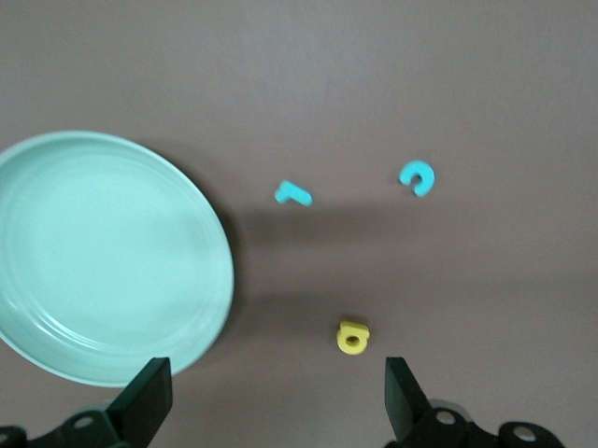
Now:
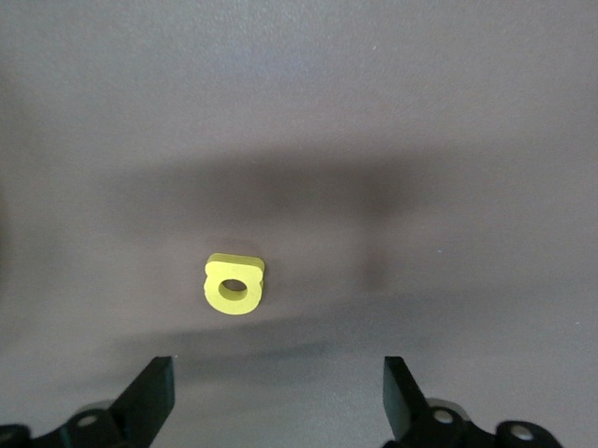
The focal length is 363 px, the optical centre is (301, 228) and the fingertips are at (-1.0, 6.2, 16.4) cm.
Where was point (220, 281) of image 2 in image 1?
[345, 337]
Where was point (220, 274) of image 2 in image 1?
[345, 333]
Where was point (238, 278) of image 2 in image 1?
[355, 335]
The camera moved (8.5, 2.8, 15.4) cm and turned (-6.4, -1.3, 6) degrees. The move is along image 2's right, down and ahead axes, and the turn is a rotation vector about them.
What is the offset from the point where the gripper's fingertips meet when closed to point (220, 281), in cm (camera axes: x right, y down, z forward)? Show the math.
In image 1: (345, 337)
Lens distortion: small
With the camera's turn undone = (345, 337) rotated by (6.4, 1.3, -6) degrees = (361, 289)
Disparity in x = 361 - 220 = 141 px
Pixels from centre = 361 - 301 = 60 px
Depth = (focal length * move right - pixels from centre * move ahead) / disparity = (363 * 8.5 - 60 * 15.4) / 141 = (3085.5 - 924) / 141 = 2161.5 / 141 = 15.3 cm
Right of the camera = (x - centre x) * depth / focal length = (220 - 301) * 15.3 / 363 = -3.4 cm
Down from the camera = (y - centre y) * depth / focal length = (281 - 228) * 15.3 / 363 = 2.2 cm
From the fingertips = (right, down, depth) - fingertips = (-3.4, 2.2, 15.3) - (-1.0, 6.2, 16.4) = (-2.4, -4.0, -1.1) cm
If I closed now, would that point be between the fingertips? no
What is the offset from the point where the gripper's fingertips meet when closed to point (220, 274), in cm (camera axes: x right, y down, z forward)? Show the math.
In image 1: (345, 333)
Lens distortion: small
With the camera's turn undone = (345, 333) rotated by (6.4, 1.3, -6) degrees = (361, 285)
Disparity in x = 361 - 220 = 141 px
Pixels from centre = 361 - 301 = 60 px
Depth = (focal length * move right - pixels from centre * move ahead) / disparity = (363 * 8.5 - 60 * 15.4) / 141 = (3085.5 - 924) / 141 = 2161.5 / 141 = 15.3 cm
Right of the camera = (x - centre x) * depth / focal length = (220 - 301) * 15.3 / 363 = -3.4 cm
Down from the camera = (y - centre y) * depth / focal length = (274 - 228) * 15.3 / 363 = 1.9 cm
From the fingertips = (right, down, depth) - fingertips = (-3.4, 1.9, 15.3) - (-1.0, 6.2, 16.4) = (-2.4, -4.3, -1.1) cm
If I closed now, would that point be between the fingertips? no
